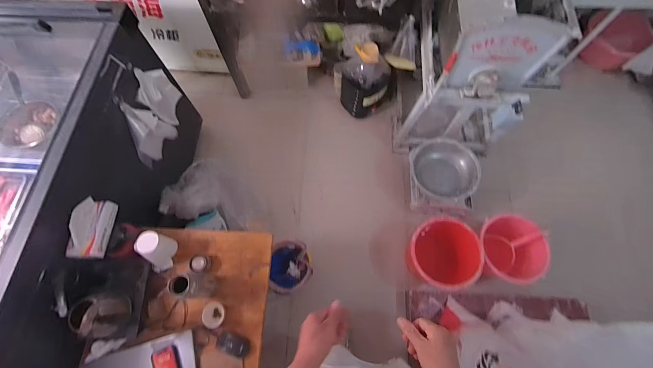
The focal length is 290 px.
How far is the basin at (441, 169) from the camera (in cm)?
157.6
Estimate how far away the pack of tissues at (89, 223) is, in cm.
91.0
